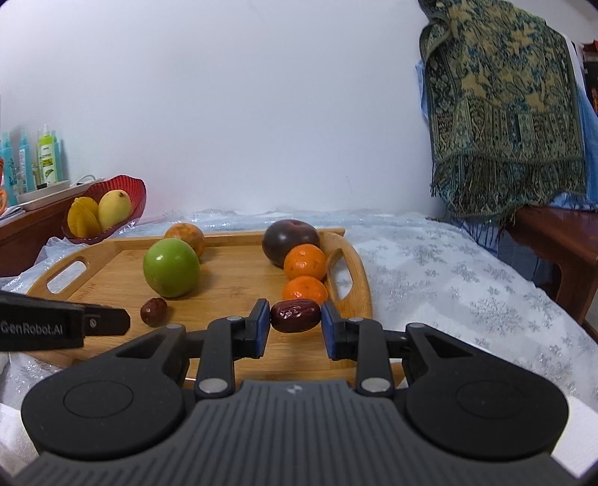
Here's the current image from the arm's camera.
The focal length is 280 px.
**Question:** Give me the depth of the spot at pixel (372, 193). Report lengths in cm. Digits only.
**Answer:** 69.6

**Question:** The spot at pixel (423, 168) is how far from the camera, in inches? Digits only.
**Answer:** 26.2

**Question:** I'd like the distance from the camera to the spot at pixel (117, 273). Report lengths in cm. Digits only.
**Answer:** 30.6

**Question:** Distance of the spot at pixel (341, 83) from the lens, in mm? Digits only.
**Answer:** 605

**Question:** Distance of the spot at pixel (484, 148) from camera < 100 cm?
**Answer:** yes

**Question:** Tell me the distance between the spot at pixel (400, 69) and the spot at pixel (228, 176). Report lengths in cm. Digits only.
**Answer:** 52.9

